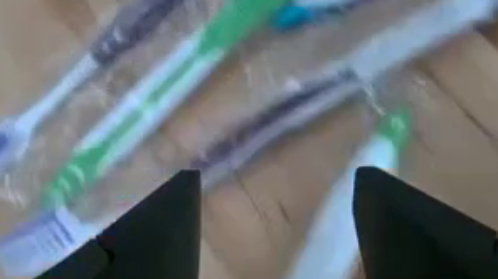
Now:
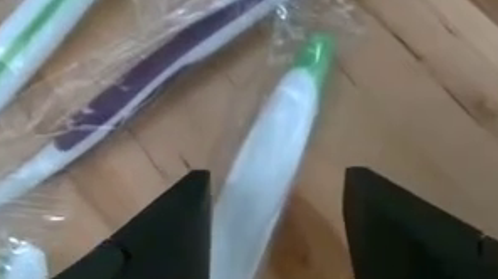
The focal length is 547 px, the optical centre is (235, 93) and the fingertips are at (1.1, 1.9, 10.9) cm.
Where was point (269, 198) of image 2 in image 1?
[349, 245]
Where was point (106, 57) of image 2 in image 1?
[221, 116]
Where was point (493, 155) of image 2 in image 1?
out of view
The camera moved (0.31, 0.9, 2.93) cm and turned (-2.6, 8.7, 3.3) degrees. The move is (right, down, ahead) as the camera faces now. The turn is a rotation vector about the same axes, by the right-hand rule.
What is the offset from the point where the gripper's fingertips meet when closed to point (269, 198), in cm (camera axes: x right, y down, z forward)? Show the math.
Match in image 1: (349, 245)
Lens distortion: small, but the point shifts too little to triangulate reliably
Depth by eye ~ 12.2 cm
Right of the camera = (x - centre x) * depth / focal length = (269 - 235) * 12.2 / 547 = 0.8 cm
Down from the camera = (y - centre y) * depth / focal length = (198 - 93) * 12.2 / 547 = 2.3 cm
From the fingertips = (right, down, depth) - fingertips = (0.8, 2.3, 12.2) - (1.1, 1.9, 10.9) = (-0.3, 0.4, 1.3) cm
Would closing now pinch that exact spot? maybe
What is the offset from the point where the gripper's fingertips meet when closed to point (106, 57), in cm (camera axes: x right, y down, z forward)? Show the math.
Match in image 1: (221, 116)
Lens distortion: small
With the camera's turn undone = (221, 116) rotated by (2.6, -8.7, -3.3) degrees = (138, 94)
Shift in y = 94 - 57 = 37 px
Pixels from centre = 94 - 93 = 1 px
Depth = (focal length * move down - pixels from centre * move ahead) / shift = (547 * 0.9 - 1 * 2.93) / 37 = (492.3 - 2.93) / 37 = 489.37 / 37 = 13.2 cm
Right of the camera = (x - centre x) * depth / focal length = (106 - 235) * 13.2 / 547 = -3.1 cm
Down from the camera = (y - centre y) * depth / focal length = (57 - 93) * 13.2 / 547 = -0.9 cm
From the fingertips = (right, down, depth) - fingertips = (-3.1, -0.9, 13.2) - (1.1, 1.9, 10.9) = (-4.2, -2.8, 2.3) cm
Would closing now pinch that exact spot? no
